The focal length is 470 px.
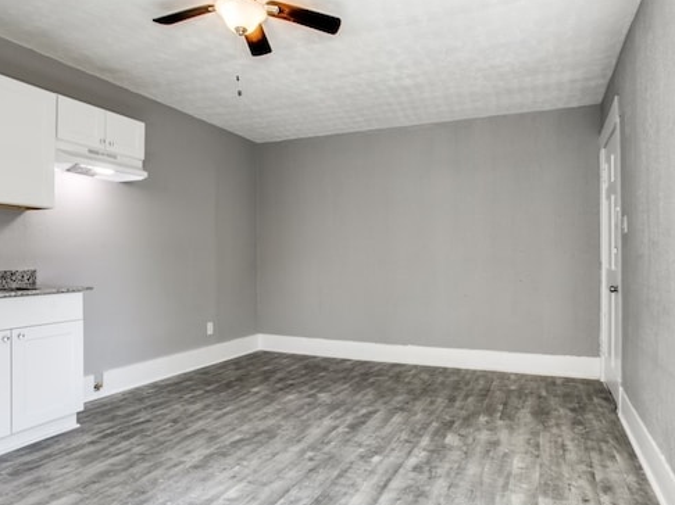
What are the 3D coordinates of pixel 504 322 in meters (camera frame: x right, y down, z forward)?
(1.72, 0.72, 4.66)

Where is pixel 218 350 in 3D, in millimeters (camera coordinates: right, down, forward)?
(-1291, 1082, 5257)

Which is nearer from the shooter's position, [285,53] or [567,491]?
[567,491]

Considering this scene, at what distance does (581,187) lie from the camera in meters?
4.40

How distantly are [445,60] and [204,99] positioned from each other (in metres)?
2.25

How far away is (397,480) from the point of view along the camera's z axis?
2.37 metres

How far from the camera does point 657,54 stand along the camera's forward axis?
217 cm

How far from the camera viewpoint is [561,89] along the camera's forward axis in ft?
13.0

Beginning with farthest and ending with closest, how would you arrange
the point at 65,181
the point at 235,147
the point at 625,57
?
the point at 235,147
the point at 65,181
the point at 625,57

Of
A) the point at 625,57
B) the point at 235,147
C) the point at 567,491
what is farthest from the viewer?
the point at 235,147

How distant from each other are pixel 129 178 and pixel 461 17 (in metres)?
2.86

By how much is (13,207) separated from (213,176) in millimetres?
2132

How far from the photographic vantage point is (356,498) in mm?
2205

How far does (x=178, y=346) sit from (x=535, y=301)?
3.59 m

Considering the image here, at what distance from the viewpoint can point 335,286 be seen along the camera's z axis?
5530mm

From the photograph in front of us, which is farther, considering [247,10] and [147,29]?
[147,29]

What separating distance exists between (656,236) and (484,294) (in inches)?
103

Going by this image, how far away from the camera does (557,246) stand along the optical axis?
4476mm

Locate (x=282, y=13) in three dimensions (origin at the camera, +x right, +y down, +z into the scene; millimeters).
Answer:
(-280, -1255, 2502)

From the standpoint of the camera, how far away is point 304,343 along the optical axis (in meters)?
5.64

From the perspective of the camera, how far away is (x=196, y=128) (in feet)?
16.6

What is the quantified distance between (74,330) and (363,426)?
2039mm
